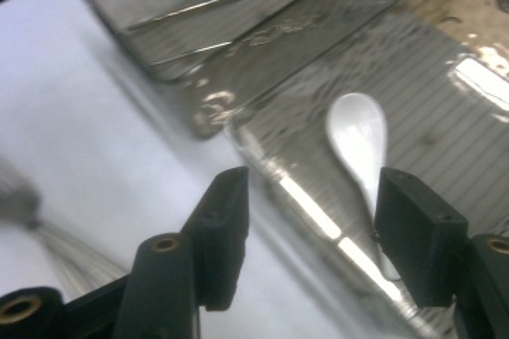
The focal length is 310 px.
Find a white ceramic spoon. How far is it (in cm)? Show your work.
Location: (357, 125)
Opposite edges: (337, 156), (385, 156)
Apparent size = 385 - 337 = 48 px
Physical size ~ 3.6 cm
Depth = focal length * physical size / apparent size = 310 * 3.6 / 48 = 23.2 cm
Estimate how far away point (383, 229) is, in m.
0.093
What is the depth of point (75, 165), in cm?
24.6
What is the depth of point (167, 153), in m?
0.249
